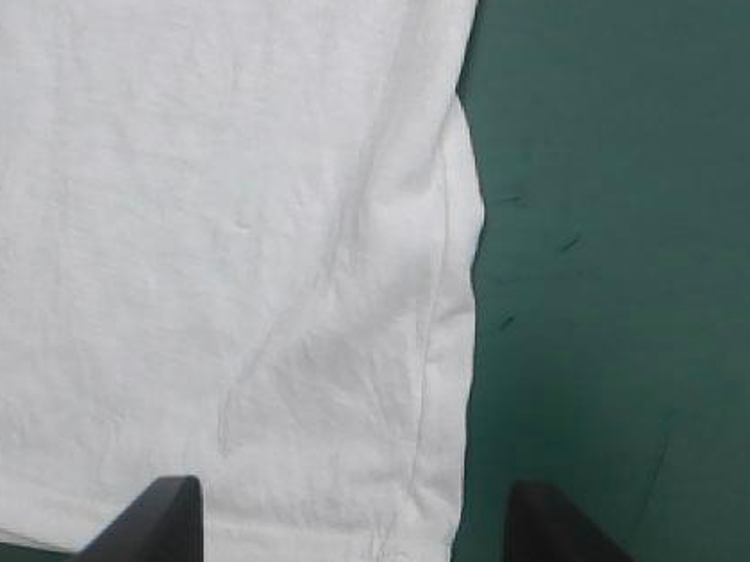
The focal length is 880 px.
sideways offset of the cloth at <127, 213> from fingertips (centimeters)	left 7.8
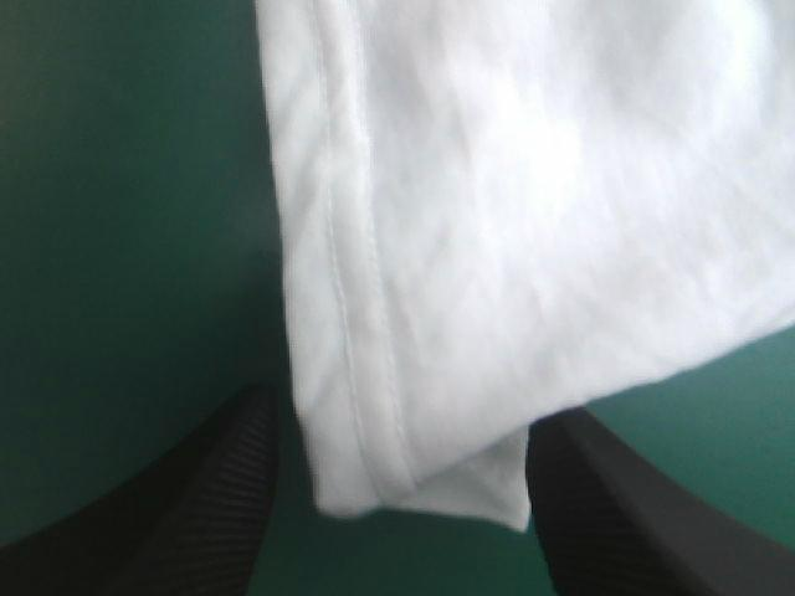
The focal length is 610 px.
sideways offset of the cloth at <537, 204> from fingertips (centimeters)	right 2.7
